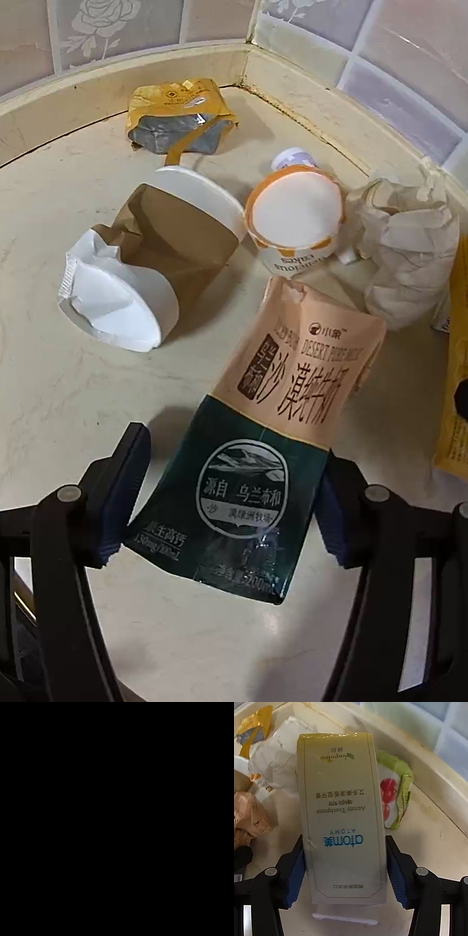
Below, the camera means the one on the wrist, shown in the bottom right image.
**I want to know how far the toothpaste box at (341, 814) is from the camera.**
~0.097 m

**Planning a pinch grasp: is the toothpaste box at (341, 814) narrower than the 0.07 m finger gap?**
yes

